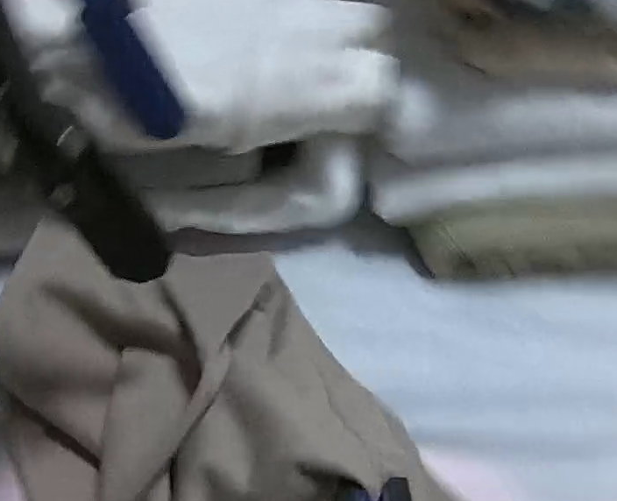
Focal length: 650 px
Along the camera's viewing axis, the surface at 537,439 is 10.1 in out.
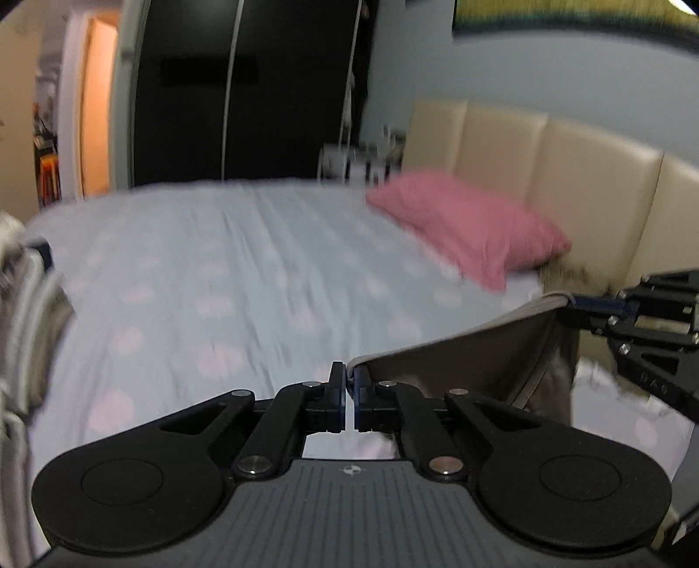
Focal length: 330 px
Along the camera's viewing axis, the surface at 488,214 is 36.7 in out.
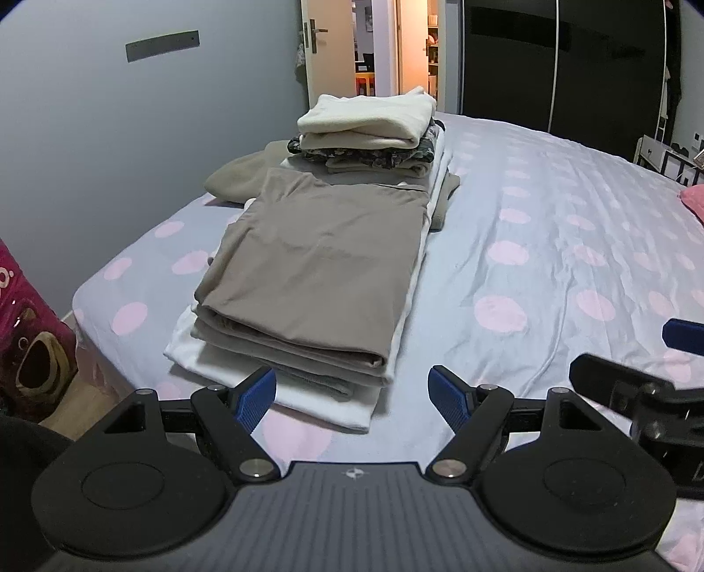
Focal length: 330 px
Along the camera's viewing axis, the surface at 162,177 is 54.5 in out.
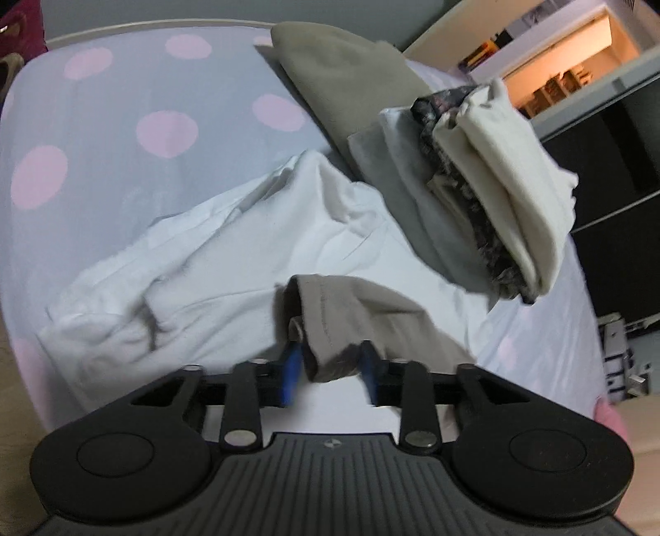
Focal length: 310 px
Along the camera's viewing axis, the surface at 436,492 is 1.7 in out.
